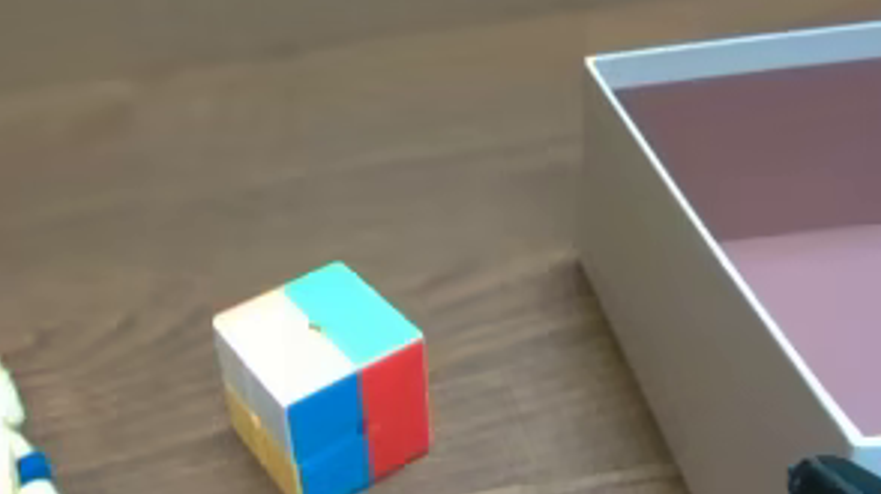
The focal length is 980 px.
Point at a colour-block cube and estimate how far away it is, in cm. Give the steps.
Location: (319, 348)
Opposite edges: (282, 290), (377, 480)
Apparent size = √((377 − 282)² + (480 − 290)²) = 212 px
True size ≈ 6.6 cm
Distance from the camera = focal length × true size / apparent size = 980 × 6.6 / 212 = 30.5 cm
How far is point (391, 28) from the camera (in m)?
0.619
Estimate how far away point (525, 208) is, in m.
0.431
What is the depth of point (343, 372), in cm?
28.0
